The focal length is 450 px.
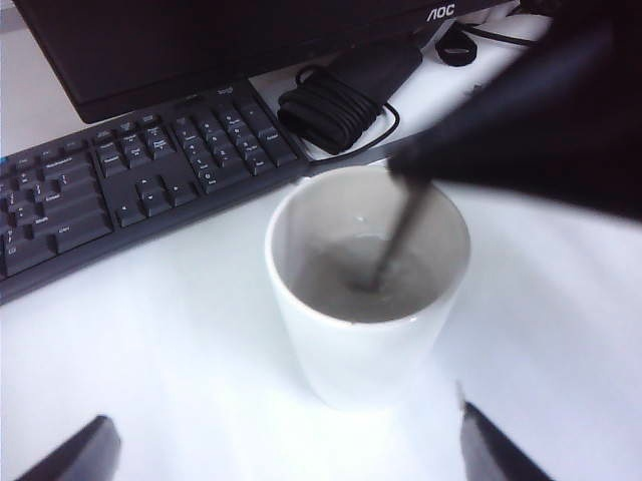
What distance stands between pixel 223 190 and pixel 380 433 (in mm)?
201

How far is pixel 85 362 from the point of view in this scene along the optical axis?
29.0 cm

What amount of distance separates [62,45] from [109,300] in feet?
0.535

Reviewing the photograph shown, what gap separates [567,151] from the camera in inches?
4.61

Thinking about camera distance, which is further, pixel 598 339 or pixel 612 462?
pixel 598 339

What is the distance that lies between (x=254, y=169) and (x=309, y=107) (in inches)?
3.19

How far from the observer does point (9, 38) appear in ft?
1.310

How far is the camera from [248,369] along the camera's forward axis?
0.284 meters

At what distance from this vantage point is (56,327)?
1.004 ft

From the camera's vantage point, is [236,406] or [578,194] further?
[236,406]

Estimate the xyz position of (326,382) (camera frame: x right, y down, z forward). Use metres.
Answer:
(-0.002, 0.072, 0.234)

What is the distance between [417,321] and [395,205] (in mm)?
64

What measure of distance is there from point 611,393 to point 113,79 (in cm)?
35.7

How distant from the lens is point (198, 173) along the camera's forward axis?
0.352 m

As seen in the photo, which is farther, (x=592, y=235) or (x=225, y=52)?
(x=592, y=235)

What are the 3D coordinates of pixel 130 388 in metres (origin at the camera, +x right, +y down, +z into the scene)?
(-0.121, 0.090, 0.279)

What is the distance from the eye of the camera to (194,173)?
0.352 metres

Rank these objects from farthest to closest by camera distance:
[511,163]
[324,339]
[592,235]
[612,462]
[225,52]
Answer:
[592,235]
[225,52]
[612,462]
[324,339]
[511,163]

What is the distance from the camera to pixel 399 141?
40.2 centimetres

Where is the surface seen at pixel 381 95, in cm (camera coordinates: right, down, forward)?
(4.6, -13.0, 40.6)

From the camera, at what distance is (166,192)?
1.122ft

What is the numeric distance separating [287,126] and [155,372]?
0.743 feet

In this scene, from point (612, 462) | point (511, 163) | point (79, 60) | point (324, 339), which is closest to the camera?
point (511, 163)
